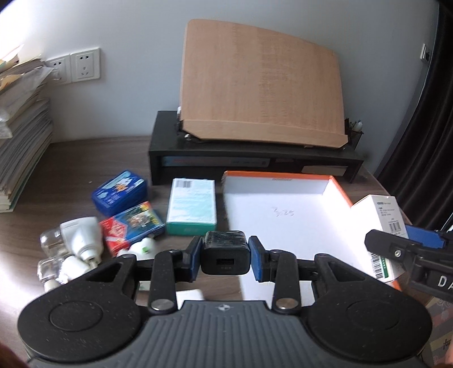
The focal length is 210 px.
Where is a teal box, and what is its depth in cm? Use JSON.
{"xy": [192, 209], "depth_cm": 30.6}
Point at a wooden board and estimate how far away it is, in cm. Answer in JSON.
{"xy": [260, 82], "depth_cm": 37.8}
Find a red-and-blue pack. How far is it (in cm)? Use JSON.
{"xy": [133, 226], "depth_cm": 27.9}
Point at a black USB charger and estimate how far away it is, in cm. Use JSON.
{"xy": [225, 254], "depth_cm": 13.3}
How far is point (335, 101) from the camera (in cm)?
42.4
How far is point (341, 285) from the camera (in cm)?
6.4
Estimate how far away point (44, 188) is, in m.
0.32
